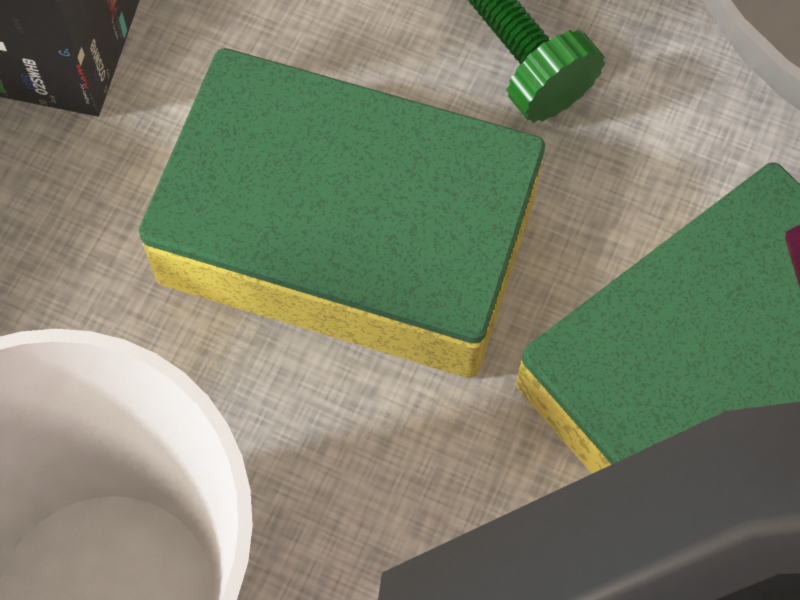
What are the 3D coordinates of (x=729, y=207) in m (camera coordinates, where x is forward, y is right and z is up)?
(0.400, 0.090, 0.025)

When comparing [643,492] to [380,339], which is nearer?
[643,492]

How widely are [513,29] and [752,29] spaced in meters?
0.078

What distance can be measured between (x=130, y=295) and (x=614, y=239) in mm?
140

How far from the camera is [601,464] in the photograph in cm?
38.3

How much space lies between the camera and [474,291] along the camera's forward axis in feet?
1.252

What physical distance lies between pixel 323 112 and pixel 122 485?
114 millimetres

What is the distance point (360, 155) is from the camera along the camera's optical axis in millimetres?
397

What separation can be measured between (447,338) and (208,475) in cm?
7.9

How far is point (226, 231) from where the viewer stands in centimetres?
38.8

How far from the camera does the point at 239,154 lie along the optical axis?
39.7 centimetres

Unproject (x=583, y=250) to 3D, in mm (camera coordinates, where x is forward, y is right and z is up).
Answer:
(423, 53, 14)

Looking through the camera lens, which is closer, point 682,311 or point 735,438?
point 735,438

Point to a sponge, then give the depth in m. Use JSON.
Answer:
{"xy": [343, 211], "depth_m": 0.390}

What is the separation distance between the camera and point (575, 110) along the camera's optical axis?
44.1cm

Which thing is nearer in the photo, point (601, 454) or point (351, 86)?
point (601, 454)

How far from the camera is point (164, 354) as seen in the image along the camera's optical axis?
1.343 feet

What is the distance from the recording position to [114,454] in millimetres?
368
